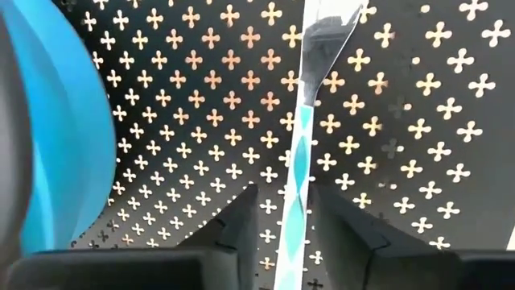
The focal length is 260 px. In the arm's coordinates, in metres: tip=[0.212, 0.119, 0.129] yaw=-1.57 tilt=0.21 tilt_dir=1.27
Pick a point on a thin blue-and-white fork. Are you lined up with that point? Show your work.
Thin blue-and-white fork: at (298, 152)
Where the gripper would land: (283, 192)
Gap right in the picture ≈ 0.005 m
Gap up in the picture ≈ 0.018 m
Picture right, in the arm's axes = (cos(yaw), sin(yaw)) = (cos(-1.57), sin(-1.57)) = (0.001, -1.000)
Picture up, in the arm's axes = (-sin(yaw), cos(yaw)) = (1.000, 0.001)
Move = gap right × picture right + gap up × picture up = 0.005 × (0.001, -1.000) + 0.018 × (1.000, 0.001) = (0.018, -0.005) m
New position = tip + move = (0.212, 0.119) + (0.018, -0.005) = (0.230, 0.114) m
Distance to move = √(0.018² + (-0.005)²) = 0.019 m
Lined up (within 0.02 m)? 0.019 < 0.02, so yes
